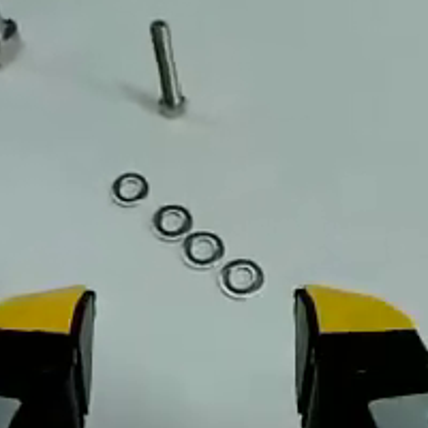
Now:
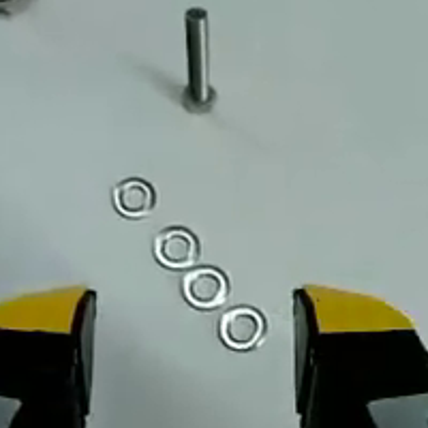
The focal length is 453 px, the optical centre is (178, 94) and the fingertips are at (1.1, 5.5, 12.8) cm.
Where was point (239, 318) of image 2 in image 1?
[236, 272]
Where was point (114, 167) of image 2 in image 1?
[107, 170]
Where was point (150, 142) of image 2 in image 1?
[135, 144]
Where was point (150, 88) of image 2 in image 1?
[129, 104]
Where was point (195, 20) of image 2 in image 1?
[159, 29]
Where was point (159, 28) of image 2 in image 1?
[131, 56]
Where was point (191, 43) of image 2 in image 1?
[159, 54]
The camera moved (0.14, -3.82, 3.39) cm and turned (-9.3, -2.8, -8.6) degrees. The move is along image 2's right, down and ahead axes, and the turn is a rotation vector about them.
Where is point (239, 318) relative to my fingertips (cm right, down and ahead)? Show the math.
In image 1: (236, 272)
Lens distortion: too large to triangulate
Depth by eye: about 16.5 cm
Right of the camera: about 2.4 cm
Down from the camera: about 9.0 cm
From the fingertips = (right, down, depth) - fingertips = (2.4, 9.0, 16.5) - (1.1, 5.5, 12.8) = (1.3, 3.5, 3.7) cm
Between the fingers? no
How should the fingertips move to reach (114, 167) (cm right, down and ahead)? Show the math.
In image 1: (107, 170)
Lens distortion: small
With the camera's turn undone = (107, 170) rotated by (9.3, 2.8, 8.6) degrees = (125, 86)
Parallax in y = 86 - 167 = -81 px
Pixels from centre = 86 - 94 = -8 px
Depth = (focal length * move down - pixels from centre * move ahead) / parallax = (453 * (-3.82) - (-8) * 3.39) / (-81) = (-1730.46 - (-27.12)) / (-81) = -1703.34 / (-81) = 21.0 cm
Right of the camera = (x - centre x) * depth / focal length = (114 - 178) * 21.0 / 453 = -3.0 cm
Down from the camera = (y - centre y) * depth / focal length = (167 - 94) * 21.0 / 453 = 3.4 cm
From the fingertips = (right, down, depth) - fingertips = (-3.0, 3.4, 21.0) - (1.1, 5.5, 12.8) = (-4.1, -2.1, 8.2) cm
Between the fingers? no
